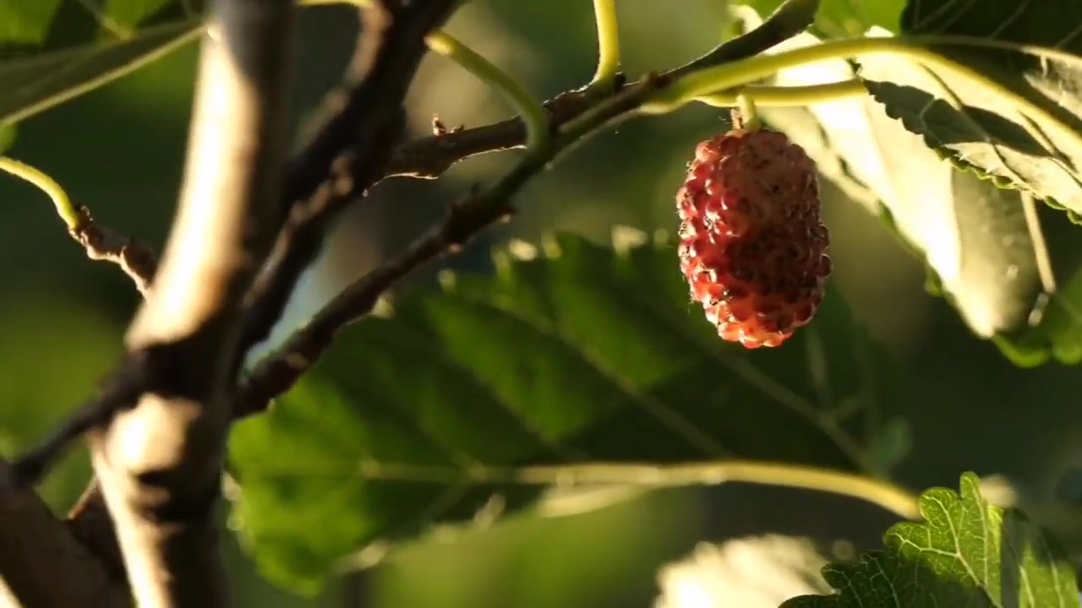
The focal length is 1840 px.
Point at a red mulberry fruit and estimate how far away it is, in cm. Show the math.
Location: (754, 236)
Edges: (739, 127), (765, 344)
Size in pixels = sqrt((765 - 739)^2 + (344 - 127)^2) = 219 px
Real size: about 2.0 cm
Distance = focal length * real size / size in pixels = 1840 * 2.0 / 219 = 16.8 cm
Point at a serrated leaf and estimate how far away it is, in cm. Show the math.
Location: (533, 404)
Edges: (236, 463), (864, 333)
Size in pixels = sqrt((864 - 236)^2 + (463 - 333)^2) = 641 px
Real size: about 7.8 cm
Distance = focal length * real size / size in pixels = 1840 * 7.8 / 641 = 22.4 cm
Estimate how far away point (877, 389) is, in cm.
24.3
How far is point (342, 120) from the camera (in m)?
0.126
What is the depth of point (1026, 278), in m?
0.194
